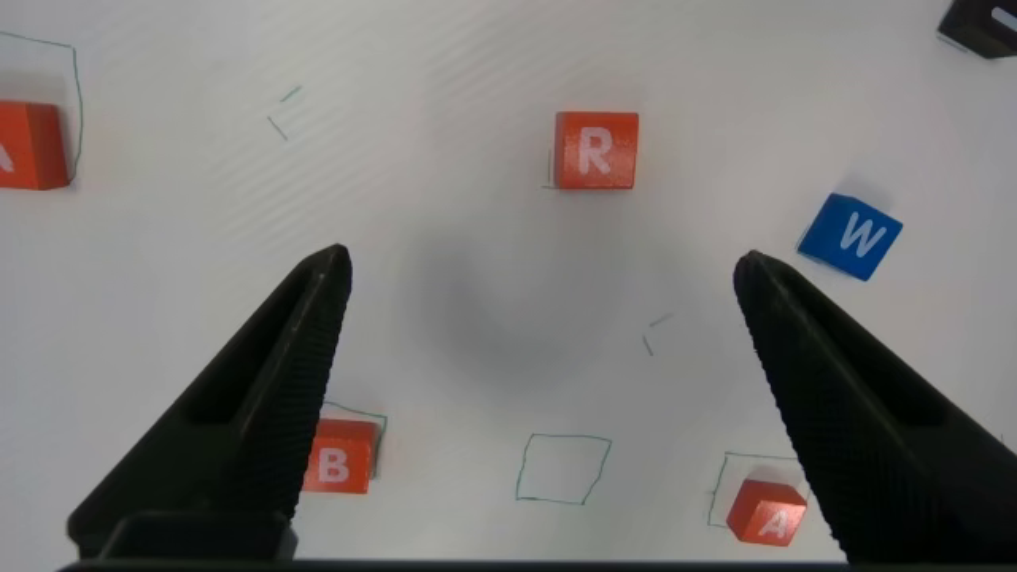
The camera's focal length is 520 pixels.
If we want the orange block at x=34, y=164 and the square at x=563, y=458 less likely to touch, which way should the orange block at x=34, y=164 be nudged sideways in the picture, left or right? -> left
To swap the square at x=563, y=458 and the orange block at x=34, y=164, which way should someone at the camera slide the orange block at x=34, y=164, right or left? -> right
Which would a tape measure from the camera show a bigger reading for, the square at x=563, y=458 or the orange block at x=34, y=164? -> the square
